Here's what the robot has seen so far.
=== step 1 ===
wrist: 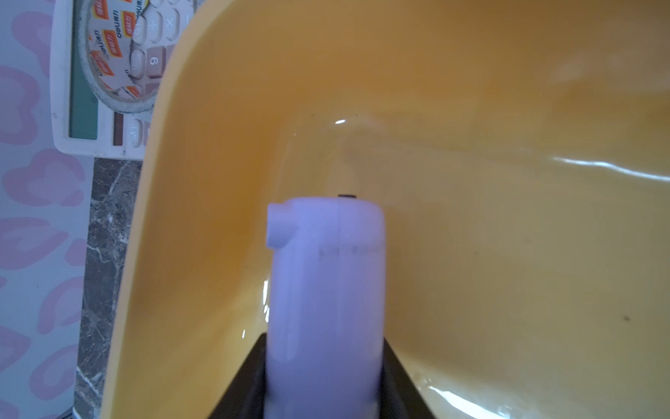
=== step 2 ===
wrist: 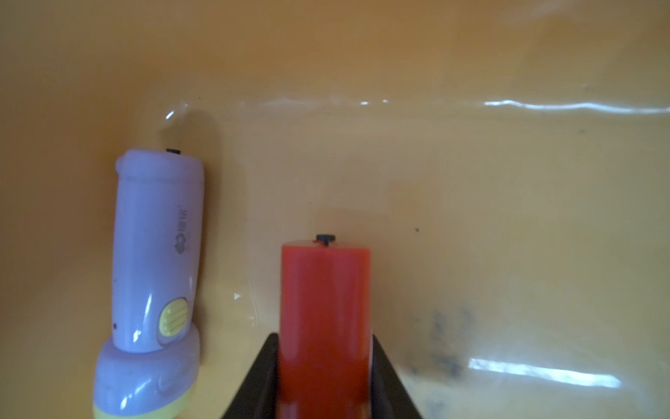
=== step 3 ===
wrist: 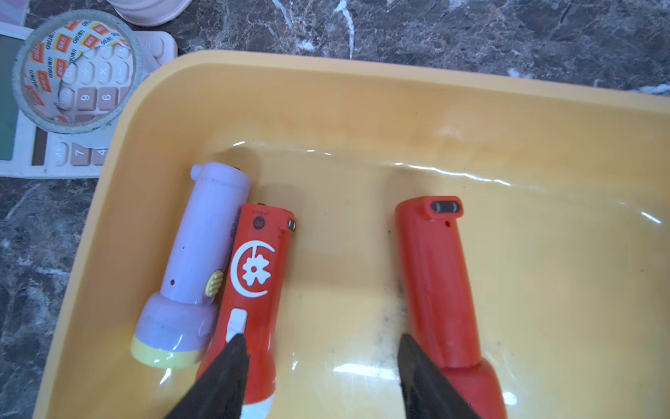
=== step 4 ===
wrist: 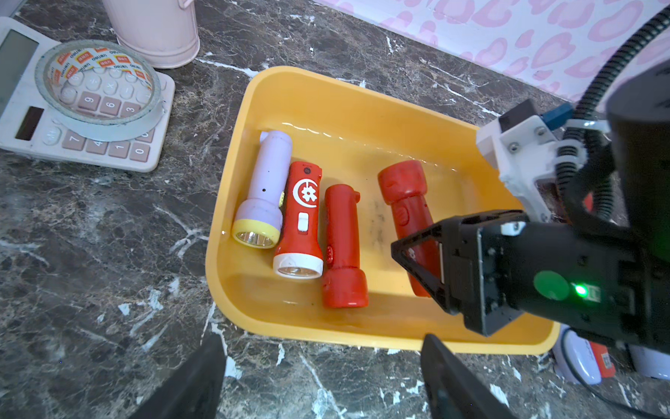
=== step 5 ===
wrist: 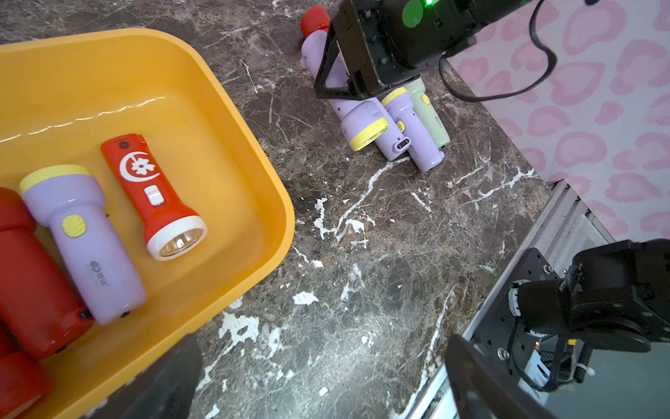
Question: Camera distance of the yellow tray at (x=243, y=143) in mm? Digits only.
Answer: 233

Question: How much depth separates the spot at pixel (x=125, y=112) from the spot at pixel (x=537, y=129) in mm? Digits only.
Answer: 269

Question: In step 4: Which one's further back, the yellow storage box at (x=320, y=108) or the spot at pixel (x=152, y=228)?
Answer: yellow storage box at (x=320, y=108)

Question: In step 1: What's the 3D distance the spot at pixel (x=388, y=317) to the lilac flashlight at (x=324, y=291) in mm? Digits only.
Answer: 70

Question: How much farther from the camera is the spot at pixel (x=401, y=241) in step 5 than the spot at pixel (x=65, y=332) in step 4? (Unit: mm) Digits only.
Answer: 147

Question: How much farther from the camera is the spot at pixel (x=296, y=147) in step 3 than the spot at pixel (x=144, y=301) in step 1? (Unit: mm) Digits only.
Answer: 100

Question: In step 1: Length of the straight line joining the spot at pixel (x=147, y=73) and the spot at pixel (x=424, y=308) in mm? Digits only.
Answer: 212

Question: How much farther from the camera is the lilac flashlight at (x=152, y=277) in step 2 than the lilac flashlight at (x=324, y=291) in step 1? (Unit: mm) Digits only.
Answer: 48

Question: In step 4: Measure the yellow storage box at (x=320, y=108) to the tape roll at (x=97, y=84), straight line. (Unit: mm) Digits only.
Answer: 232

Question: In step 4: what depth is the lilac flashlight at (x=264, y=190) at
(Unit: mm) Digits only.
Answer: 244

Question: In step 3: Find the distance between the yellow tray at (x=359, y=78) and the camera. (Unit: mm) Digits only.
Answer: 124

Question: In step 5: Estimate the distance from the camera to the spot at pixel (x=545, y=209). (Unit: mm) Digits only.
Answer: 476

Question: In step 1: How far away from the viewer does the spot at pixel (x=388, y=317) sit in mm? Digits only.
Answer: 123

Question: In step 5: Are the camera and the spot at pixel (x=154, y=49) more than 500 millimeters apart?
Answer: no

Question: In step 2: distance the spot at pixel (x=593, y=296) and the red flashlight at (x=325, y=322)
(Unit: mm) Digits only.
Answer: 95

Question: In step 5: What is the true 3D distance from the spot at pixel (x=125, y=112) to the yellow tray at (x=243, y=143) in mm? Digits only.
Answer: 142

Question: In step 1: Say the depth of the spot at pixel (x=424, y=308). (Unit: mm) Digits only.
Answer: 118

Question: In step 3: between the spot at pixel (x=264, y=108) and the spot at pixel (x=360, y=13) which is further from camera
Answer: spot at pixel (x=360, y=13)

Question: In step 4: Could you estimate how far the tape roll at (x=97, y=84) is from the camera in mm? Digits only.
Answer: 241

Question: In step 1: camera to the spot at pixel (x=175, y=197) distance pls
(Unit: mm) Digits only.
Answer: 91

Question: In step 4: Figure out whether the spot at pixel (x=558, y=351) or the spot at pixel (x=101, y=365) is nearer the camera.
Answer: spot at pixel (x=101, y=365)

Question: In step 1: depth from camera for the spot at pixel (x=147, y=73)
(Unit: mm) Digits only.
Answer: 159

